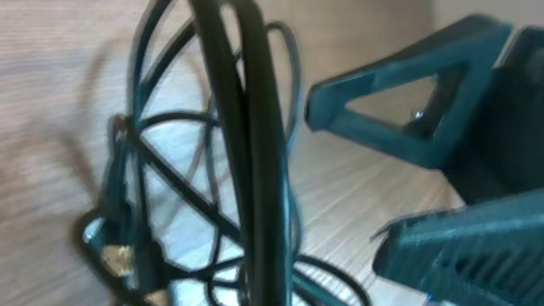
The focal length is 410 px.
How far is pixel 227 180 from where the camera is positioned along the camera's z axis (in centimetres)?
32.1

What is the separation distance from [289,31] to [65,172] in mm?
250

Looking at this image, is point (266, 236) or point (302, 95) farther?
point (302, 95)

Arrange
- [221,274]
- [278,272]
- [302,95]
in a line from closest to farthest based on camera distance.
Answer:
[278,272] → [221,274] → [302,95]

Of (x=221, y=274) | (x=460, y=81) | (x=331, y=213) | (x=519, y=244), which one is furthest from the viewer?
(x=331, y=213)

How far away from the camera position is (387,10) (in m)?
0.58

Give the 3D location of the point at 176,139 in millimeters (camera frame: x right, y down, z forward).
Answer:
(-65, -9, 286)

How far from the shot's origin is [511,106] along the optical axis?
154mm

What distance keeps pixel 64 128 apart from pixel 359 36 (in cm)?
38.3

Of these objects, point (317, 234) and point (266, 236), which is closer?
point (266, 236)

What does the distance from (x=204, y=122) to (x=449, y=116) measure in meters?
0.18

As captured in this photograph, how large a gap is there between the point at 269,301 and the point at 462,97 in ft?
0.44

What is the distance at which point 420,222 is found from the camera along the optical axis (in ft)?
0.31

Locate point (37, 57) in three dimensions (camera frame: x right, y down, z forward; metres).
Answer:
(-0.122, -0.049, 0.217)

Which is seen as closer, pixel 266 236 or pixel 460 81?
pixel 266 236

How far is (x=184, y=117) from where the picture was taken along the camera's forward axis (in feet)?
0.96

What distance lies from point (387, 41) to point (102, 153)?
45.6cm

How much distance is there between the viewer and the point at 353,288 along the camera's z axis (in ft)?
1.54

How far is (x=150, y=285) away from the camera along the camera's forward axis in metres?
0.25

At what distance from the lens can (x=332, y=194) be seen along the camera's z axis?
1.474 feet

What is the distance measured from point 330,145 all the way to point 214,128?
0.17 metres

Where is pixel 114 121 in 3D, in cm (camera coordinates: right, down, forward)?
(-9.4, -1.9, 24.9)

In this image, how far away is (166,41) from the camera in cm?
28.3
